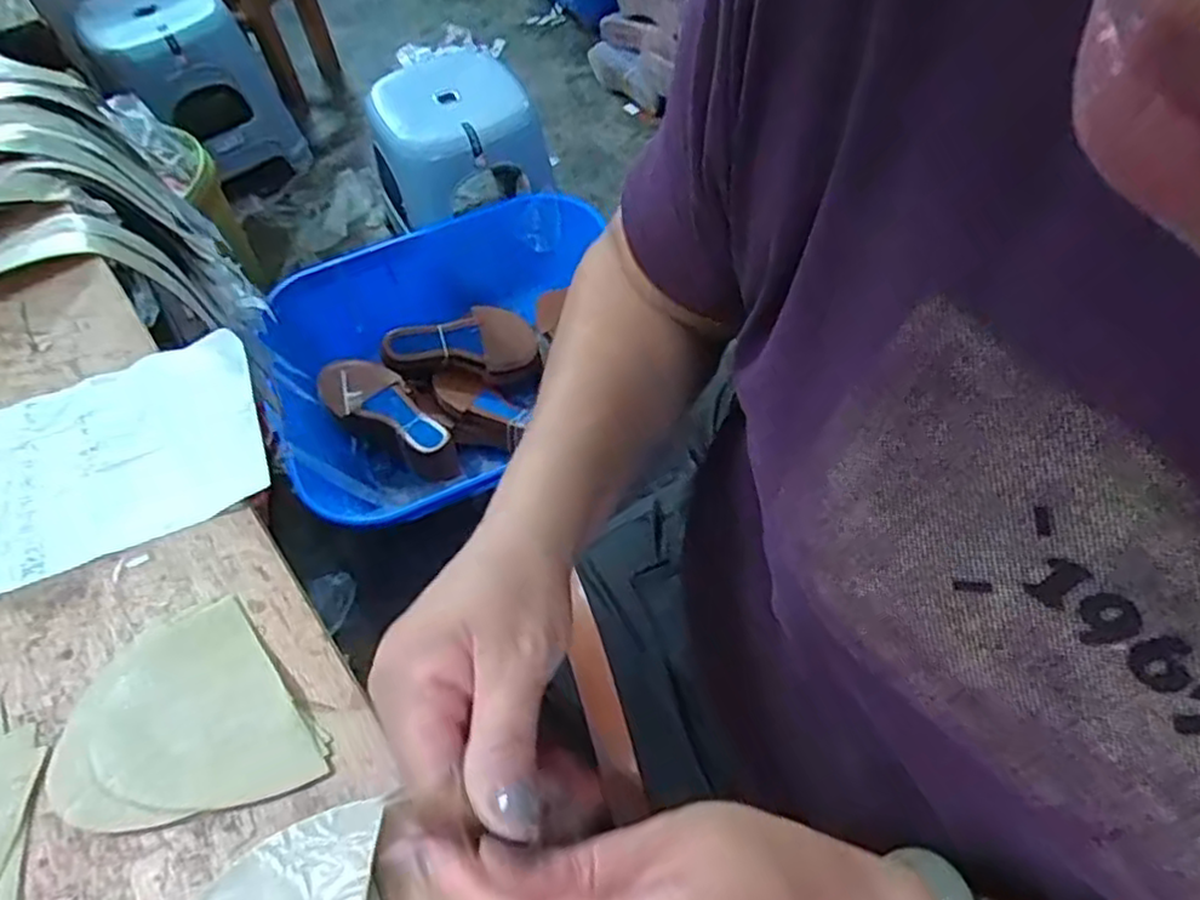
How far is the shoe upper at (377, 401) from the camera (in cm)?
116.3
